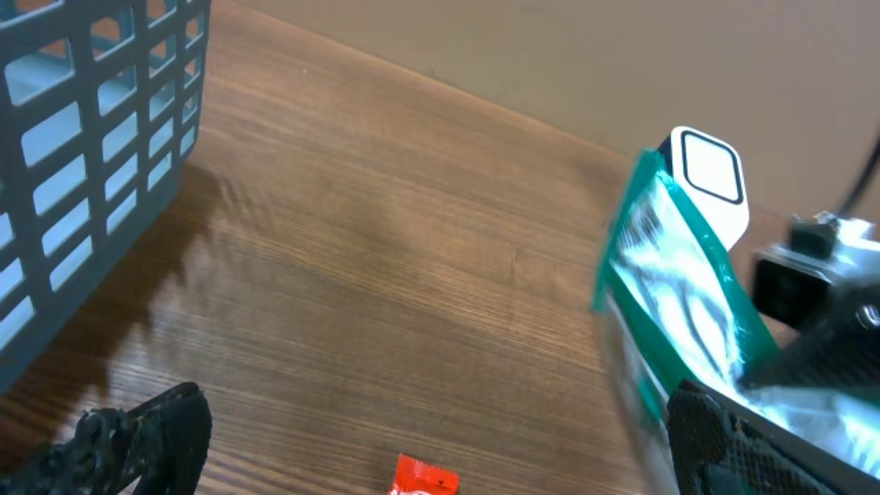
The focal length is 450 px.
(1) Does the basket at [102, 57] lie on the left-hand or right-hand side of the gripper? Answer in a sentence.
Solution: To line up with the basket, the gripper must shift left.
(2) From the gripper's perspective, how far above or below its aim is the basket in mm? No need to be exact. Answer in a sentence.
Solution: Relative to where the jaws point in the wrist view, the basket is 64 millimeters up.
(3) Is the gripper going to be short of the basket even after moving 200 millimeters in the direction it points? (Y/N)
Solution: N
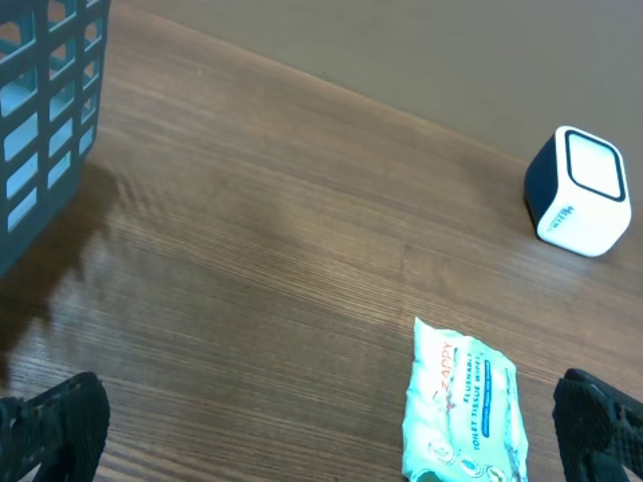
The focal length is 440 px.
(4) Does the teal wipes pack lie on the left-hand or right-hand side of the gripper? Answer in a sentence.
Solution: To line up with the teal wipes pack, the gripper must shift right.
(5) From the gripper's perspective, how far above or below its aim is the teal wipes pack in mm? No need to be exact. Answer in a sentence.
Solution: Relative to where the jaws point in the wrist view, the teal wipes pack is 128 millimeters down.
(6) Is the gripper going to be short of the teal wipes pack even after moving 200 millimeters in the direction it points? (Y/N)
Solution: N
